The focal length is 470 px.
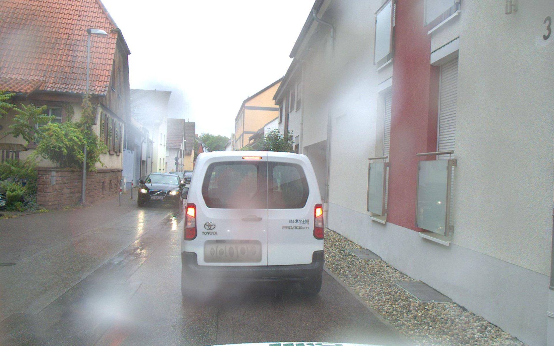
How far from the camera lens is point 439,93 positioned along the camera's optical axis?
689cm

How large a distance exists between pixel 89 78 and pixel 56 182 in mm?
4114

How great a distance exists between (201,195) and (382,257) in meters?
4.53

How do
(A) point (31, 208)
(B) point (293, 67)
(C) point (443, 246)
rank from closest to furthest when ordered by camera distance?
(C) point (443, 246) < (A) point (31, 208) < (B) point (293, 67)

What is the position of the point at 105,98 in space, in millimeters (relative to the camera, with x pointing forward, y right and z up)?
(18678, -7077, 2735)

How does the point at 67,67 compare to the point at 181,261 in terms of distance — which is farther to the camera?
the point at 67,67

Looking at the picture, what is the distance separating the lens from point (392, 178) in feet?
28.0

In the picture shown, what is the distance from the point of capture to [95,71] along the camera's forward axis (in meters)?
19.5

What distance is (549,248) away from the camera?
13.9 feet

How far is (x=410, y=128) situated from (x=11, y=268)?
21.8 feet

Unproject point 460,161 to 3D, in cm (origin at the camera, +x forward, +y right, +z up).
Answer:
(589, 226, 11)

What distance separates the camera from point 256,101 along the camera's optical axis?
54320mm

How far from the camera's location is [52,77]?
18796 millimetres

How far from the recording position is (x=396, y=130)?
8.36 m

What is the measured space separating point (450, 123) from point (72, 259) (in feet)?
21.3

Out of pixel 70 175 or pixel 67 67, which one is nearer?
pixel 70 175

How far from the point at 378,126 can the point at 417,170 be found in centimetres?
224

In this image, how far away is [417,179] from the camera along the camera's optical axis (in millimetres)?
7386

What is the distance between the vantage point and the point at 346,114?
1226 centimetres

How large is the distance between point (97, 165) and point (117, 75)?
623 centimetres

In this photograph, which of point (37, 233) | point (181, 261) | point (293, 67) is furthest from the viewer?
point (293, 67)

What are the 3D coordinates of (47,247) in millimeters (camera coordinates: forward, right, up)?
(8922, -4487, -1414)
